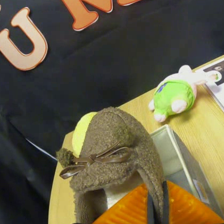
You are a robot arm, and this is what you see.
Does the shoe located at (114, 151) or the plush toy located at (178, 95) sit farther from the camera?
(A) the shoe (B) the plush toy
(B) the plush toy
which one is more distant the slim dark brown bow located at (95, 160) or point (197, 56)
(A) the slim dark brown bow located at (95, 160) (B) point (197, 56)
(B) point (197, 56)
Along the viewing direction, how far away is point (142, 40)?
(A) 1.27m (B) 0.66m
(B) 0.66m
